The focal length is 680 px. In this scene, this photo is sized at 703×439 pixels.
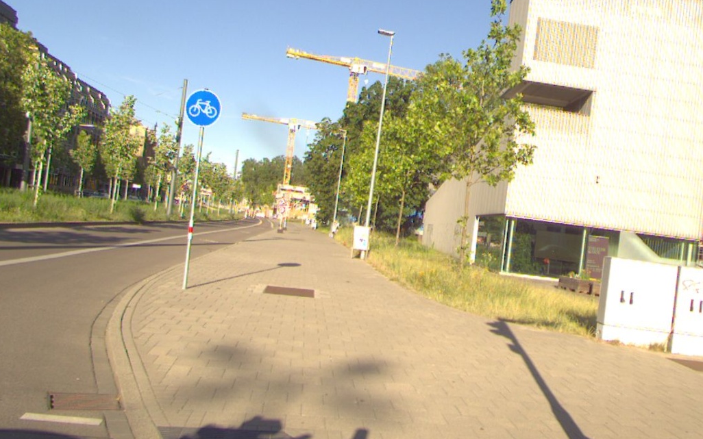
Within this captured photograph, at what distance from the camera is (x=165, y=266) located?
16918 mm

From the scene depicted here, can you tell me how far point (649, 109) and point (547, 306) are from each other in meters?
19.2

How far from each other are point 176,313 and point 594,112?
25.5 m

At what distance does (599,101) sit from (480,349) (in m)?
24.3

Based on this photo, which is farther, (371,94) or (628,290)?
(371,94)

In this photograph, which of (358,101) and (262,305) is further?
(358,101)

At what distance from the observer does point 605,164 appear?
30.0 metres

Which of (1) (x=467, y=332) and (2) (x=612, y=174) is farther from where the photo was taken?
(2) (x=612, y=174)

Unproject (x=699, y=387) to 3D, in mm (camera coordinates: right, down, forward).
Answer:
(4340, 2024, 7989)

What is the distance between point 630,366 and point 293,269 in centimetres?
1116

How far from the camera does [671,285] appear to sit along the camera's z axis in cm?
1061

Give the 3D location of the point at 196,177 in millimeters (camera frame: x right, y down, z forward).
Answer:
(-12430, -3342, 56993)

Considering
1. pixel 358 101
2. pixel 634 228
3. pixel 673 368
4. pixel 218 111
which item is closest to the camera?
pixel 673 368

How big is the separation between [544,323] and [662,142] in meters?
21.7

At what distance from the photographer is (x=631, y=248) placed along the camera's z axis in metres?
30.0

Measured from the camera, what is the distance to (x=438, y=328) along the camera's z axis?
1023 cm

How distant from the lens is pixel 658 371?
8745 millimetres

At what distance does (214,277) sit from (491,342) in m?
6.64

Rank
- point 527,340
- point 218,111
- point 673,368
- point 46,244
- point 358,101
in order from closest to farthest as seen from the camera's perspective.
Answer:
point 673,368, point 527,340, point 218,111, point 46,244, point 358,101

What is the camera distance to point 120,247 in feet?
67.9

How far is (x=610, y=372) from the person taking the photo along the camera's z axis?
27.3 feet

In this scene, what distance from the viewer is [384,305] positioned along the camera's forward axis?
39.4 feet

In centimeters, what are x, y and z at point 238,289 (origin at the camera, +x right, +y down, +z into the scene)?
(-197, 121, 1234)
